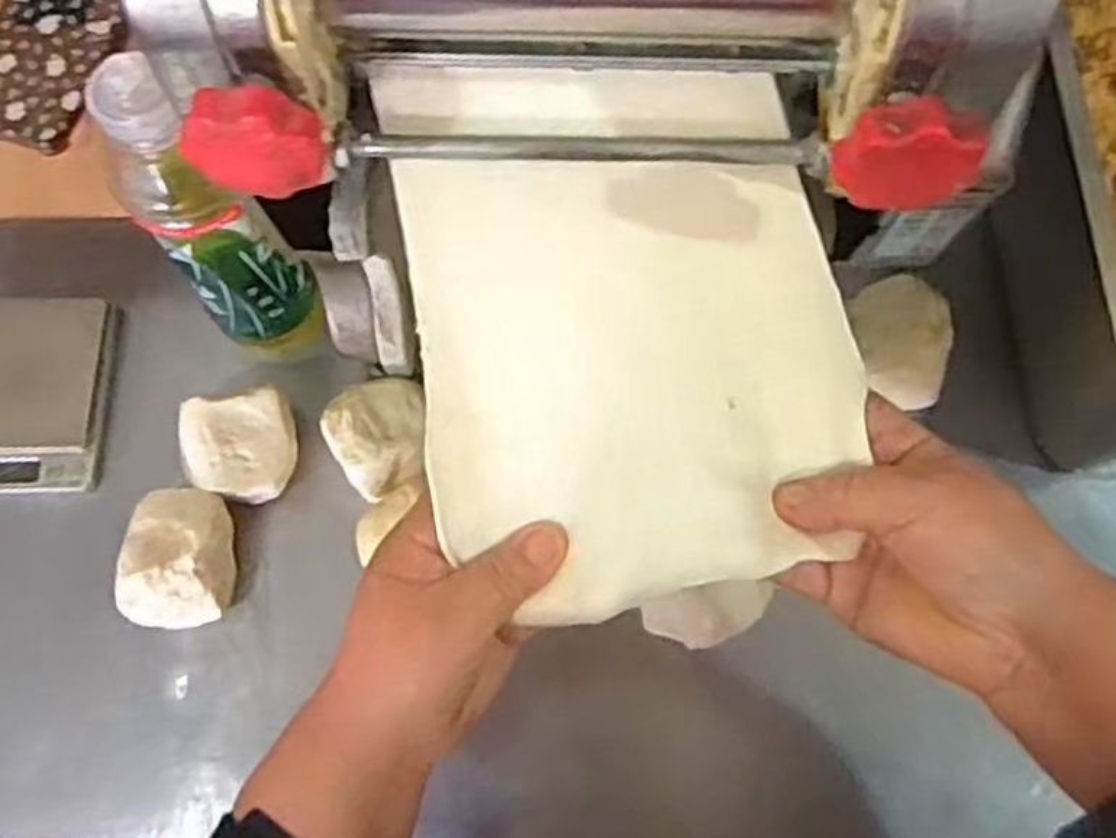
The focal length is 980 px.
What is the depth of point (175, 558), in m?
0.538
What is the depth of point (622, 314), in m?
0.360
